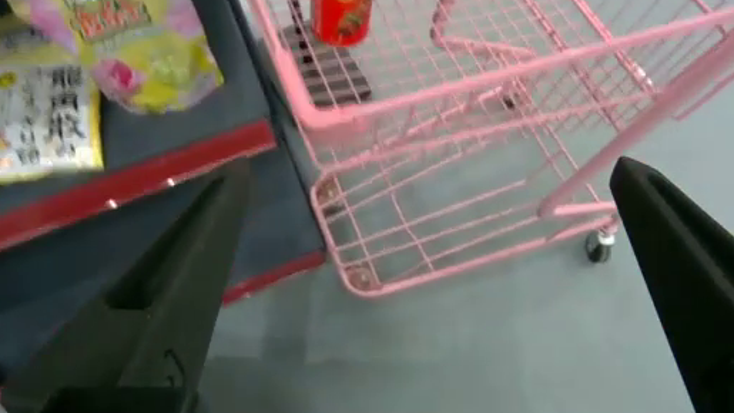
nearer of the point at x=150, y=177 and the point at x=23, y=272 ... the point at x=150, y=177
the point at x=657, y=153 depth value ... 1.20m
sensor-to-point at x=230, y=188 distance ... 0.11m
d(the point at x=307, y=201, the point at x=657, y=153) ... 0.93m
sensor-to-point at x=545, y=160 distance ... 1.10m
camera-to-point at x=307, y=201 distance ... 0.99m
